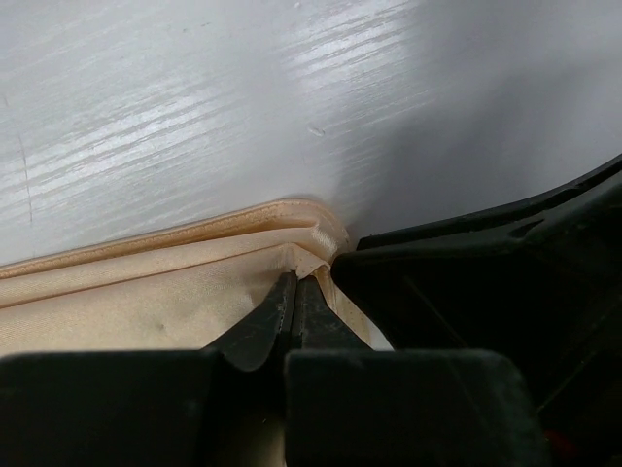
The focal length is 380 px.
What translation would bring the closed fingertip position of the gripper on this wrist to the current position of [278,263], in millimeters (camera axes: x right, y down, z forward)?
(-9, -6, 6)

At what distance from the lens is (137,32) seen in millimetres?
124

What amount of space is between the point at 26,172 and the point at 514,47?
18.6cm

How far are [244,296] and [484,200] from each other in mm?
111

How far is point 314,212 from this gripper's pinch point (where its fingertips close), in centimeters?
2.8

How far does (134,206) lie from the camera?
0.145m

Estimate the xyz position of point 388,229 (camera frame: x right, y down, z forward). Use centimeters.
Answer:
(3.2, -0.4, 16.2)

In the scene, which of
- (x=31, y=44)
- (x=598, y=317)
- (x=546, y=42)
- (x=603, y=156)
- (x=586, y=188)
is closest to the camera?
(x=598, y=317)

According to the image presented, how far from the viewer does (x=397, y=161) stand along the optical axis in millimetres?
153

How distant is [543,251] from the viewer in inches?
3.21

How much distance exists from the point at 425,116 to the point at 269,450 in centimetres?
12.7

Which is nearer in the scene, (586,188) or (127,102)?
(586,188)

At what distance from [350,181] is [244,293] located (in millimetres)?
63

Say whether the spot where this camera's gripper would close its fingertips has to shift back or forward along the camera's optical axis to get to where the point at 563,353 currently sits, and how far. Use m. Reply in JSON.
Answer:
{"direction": "back", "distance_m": 0.066}

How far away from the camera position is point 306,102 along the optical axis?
140mm

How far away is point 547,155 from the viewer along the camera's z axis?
0.525 feet

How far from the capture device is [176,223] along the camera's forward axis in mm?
149

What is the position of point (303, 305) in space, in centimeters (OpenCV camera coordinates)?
(-0.3, 1.8, 10.5)

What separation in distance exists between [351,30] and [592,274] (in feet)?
0.353

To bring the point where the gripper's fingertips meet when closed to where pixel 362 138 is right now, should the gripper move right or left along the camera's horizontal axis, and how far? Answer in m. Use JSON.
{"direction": "right", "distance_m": 0.025}

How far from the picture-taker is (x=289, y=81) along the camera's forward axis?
0.136 metres

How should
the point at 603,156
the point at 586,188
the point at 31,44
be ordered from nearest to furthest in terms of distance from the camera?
the point at 586,188, the point at 31,44, the point at 603,156

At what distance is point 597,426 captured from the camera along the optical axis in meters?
0.082

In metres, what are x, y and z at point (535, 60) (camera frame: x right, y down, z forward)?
(0.085, -0.069, 0.145)

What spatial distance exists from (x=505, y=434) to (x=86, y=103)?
0.494 feet

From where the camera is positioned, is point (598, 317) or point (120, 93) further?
point (120, 93)
